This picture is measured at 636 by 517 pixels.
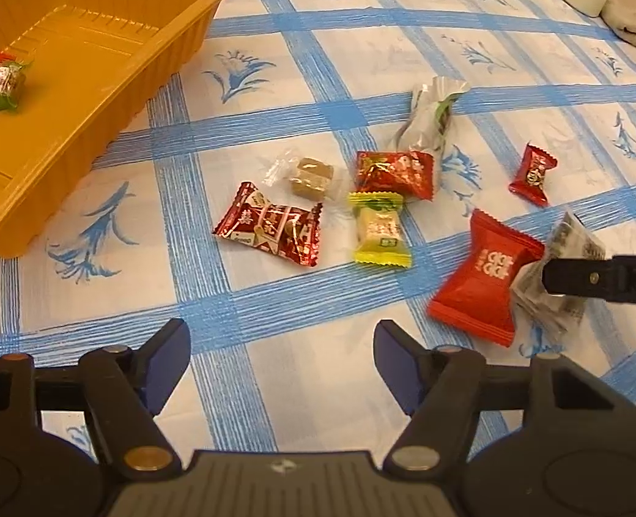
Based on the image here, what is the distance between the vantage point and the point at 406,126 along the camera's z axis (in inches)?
11.19

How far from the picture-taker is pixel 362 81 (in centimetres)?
32.0

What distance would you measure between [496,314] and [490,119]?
6.93 inches

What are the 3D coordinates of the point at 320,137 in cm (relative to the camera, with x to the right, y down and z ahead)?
(0.2, -7.6, 28.4)

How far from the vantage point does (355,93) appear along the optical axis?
0.312m

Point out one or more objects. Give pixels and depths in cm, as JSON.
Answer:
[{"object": "small packet", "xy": [533, 174], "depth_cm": 28.3}, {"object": "small cube sweet", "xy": [310, 180], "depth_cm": 25.2}, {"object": "bow-shaped packet", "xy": [270, 224], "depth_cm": 23.1}, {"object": "square packet", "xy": [380, 230], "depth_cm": 24.3}, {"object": "long pouch", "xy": [429, 114], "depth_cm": 27.6}, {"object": "large packet", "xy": [484, 286], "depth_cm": 22.4}]

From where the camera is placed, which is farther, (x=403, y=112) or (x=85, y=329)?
(x=403, y=112)

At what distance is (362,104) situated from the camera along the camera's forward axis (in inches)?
12.09

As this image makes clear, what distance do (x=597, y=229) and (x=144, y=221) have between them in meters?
0.306

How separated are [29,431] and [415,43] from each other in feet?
1.288

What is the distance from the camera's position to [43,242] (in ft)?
0.711

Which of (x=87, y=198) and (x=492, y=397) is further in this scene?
(x=87, y=198)

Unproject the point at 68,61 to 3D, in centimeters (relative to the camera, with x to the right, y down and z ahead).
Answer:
(-18.8, -14.7, 28.4)

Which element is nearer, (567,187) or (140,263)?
(140,263)

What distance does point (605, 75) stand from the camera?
0.414 m

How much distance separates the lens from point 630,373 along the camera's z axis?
23.7 cm

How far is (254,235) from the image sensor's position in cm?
23.2

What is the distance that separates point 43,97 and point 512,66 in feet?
1.311
